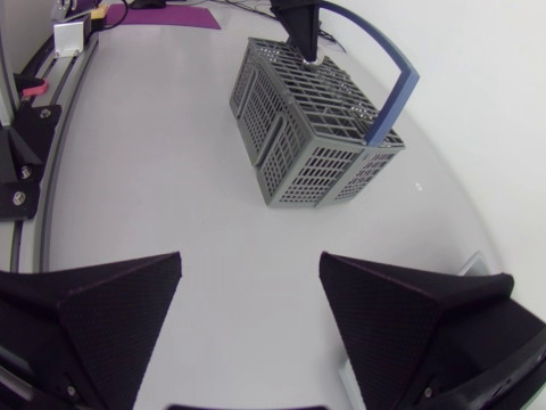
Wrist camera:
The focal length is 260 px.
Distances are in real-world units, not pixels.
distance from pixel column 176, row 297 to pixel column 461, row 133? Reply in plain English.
Approximately 31.7 inches.

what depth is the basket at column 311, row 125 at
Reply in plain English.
8.6 inches.

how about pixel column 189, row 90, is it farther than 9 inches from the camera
yes

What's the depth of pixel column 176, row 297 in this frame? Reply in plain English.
Close to 8.3 inches.

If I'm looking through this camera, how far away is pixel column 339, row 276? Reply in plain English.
Looks like 3.6 inches.

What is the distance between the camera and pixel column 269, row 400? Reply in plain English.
It's about 7.3 inches away.

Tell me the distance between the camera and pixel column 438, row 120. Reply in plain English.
Approximately 25.9 inches.

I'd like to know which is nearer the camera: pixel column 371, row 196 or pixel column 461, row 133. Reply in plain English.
Pixel column 371, row 196, I think.

